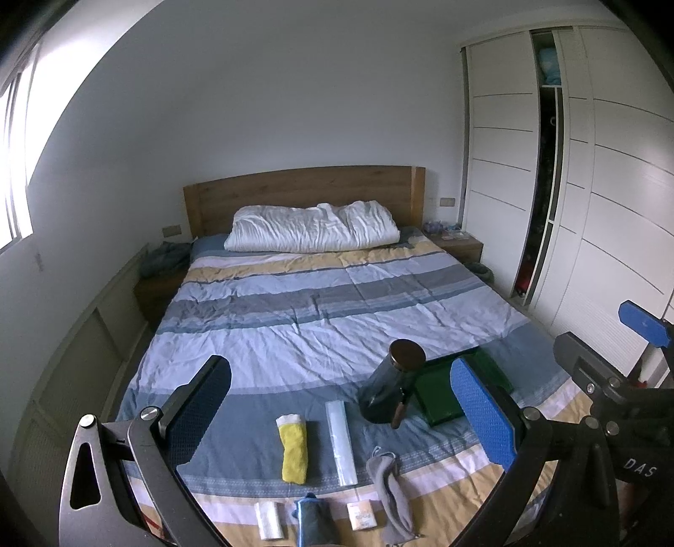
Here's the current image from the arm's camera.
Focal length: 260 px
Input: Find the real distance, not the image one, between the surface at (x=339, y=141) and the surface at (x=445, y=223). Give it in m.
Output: Around 1.27 meters
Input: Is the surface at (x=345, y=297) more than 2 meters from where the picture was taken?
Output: No
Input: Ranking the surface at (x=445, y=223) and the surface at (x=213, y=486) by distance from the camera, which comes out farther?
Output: The surface at (x=445, y=223)
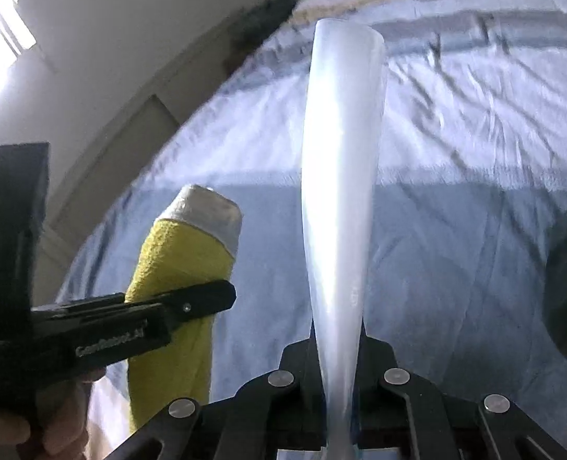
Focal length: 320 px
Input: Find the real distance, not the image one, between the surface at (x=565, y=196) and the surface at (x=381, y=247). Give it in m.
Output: Around 0.19 meters
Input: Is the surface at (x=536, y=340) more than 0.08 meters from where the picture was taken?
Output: Yes
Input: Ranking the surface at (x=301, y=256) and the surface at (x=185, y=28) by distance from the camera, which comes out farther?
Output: The surface at (x=185, y=28)
